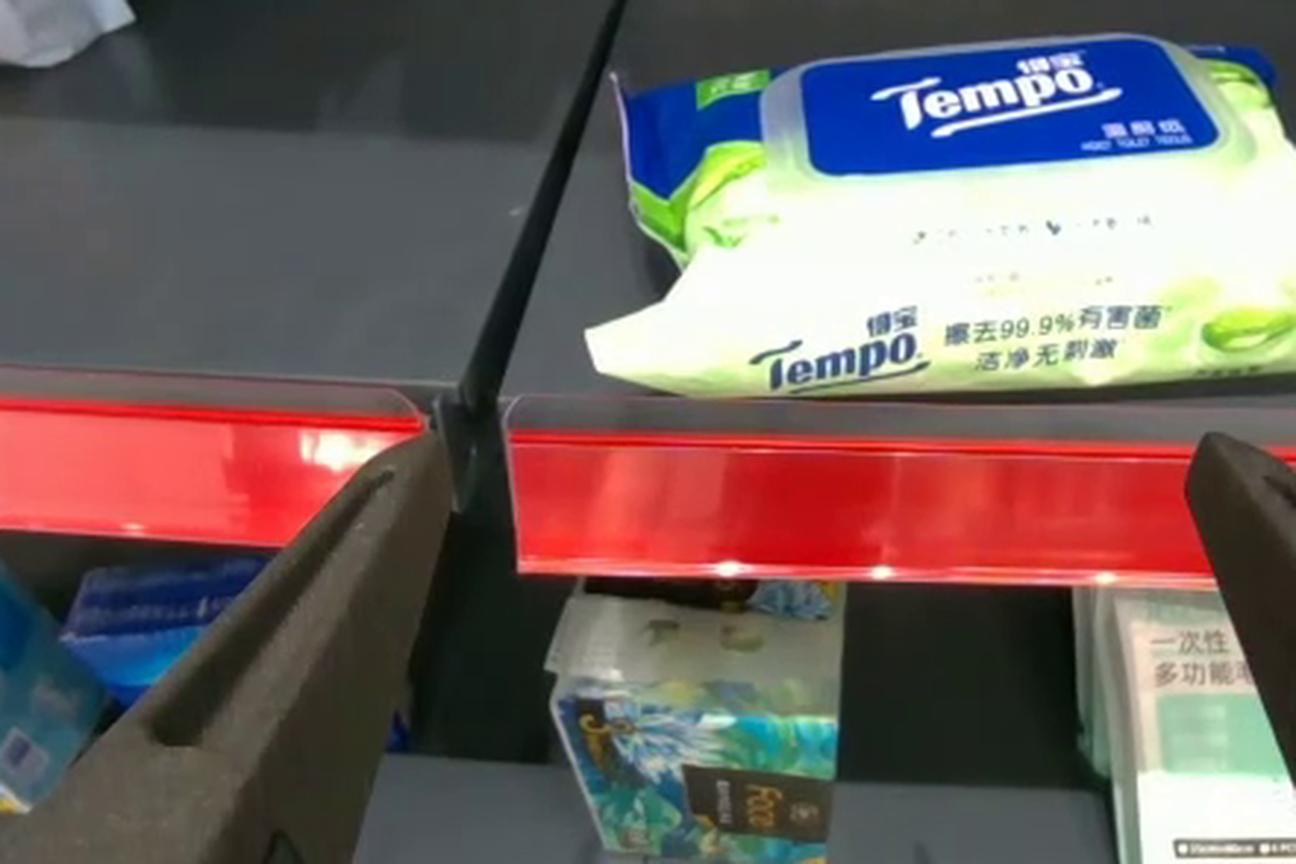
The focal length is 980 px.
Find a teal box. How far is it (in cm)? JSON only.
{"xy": [695, 689], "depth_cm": 44.6}
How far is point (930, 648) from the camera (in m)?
0.671
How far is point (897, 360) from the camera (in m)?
0.240
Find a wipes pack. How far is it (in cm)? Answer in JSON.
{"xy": [1027, 216], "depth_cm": 22.9}
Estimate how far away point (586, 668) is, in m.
0.448
